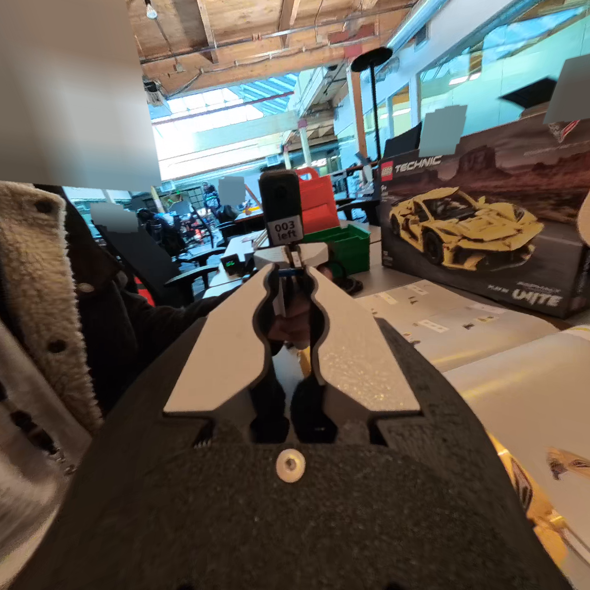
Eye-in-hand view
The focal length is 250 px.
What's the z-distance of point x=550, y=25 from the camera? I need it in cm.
309.4 cm
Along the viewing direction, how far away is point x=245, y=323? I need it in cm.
9.2 cm
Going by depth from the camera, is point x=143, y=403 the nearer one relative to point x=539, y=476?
yes
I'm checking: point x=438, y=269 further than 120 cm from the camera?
no
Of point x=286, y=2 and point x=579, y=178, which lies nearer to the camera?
point x=579, y=178
